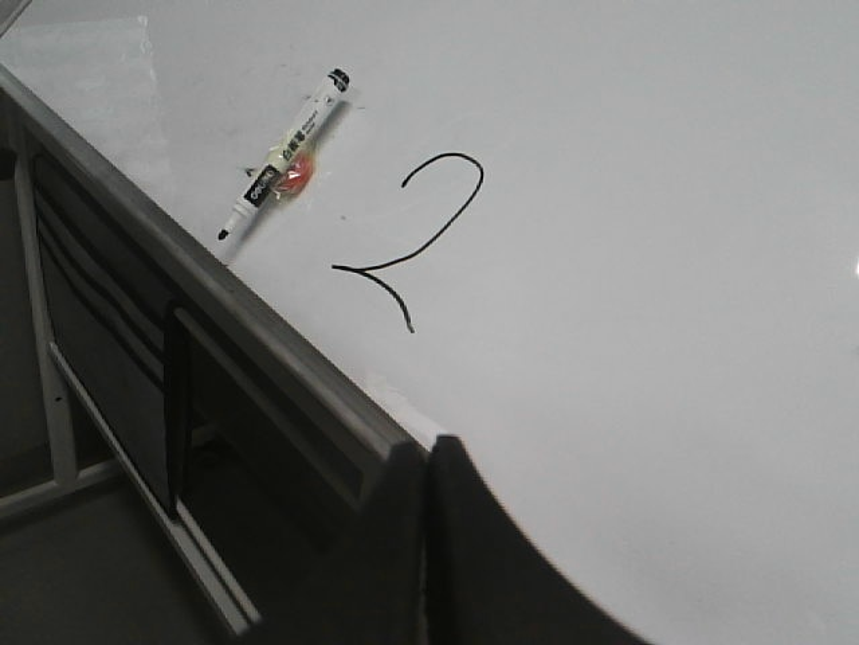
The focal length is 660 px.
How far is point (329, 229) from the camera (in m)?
0.423
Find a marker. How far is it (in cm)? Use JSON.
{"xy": [324, 101], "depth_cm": 45.2}
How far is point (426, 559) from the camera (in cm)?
9.5
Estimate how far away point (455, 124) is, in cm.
41.1
